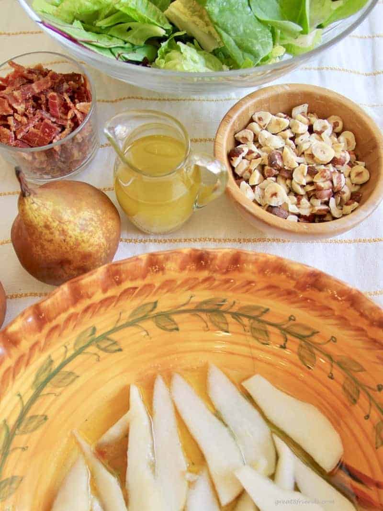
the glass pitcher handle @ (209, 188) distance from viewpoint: 52 centimetres
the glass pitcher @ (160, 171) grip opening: 9 centimetres
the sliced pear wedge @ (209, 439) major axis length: 8 centimetres
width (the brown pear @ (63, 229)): 7 centimetres
